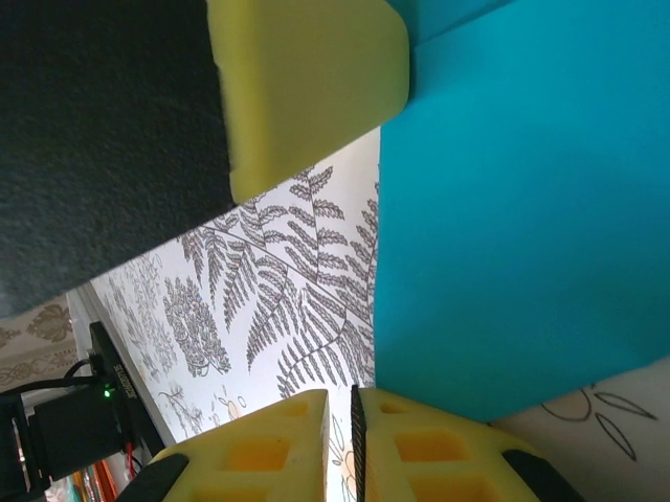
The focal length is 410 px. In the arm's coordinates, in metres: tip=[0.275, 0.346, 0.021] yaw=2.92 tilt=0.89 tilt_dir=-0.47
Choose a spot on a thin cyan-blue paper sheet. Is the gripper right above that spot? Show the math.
Thin cyan-blue paper sheet: at (521, 293)
Spot straight below the gripper: (374, 389)
Error right in the image ≈ 0.033 m
Error up in the image ≈ 0.034 m
Image right, in the arm's axes = (cos(yaw), sin(yaw)) = (cos(2.92), sin(2.92)) = (-0.976, 0.220)
Image up, in the arm's axes = (-sin(yaw), cos(yaw)) = (-0.220, -0.976)
Move = error right × image right + error up × image up = 0.033 × (-0.976, 0.220) + 0.034 × (-0.220, -0.976) = (-0.040, -0.026) m
Target = tip + move = (0.275, 0.346) + (-0.040, -0.026) = (0.235, 0.320) m
Length of the move = √((-0.040)² + (-0.026)²) = 0.048 m
Lined up (within 0.02 m)? 0.048 ≥ 0.02, so no
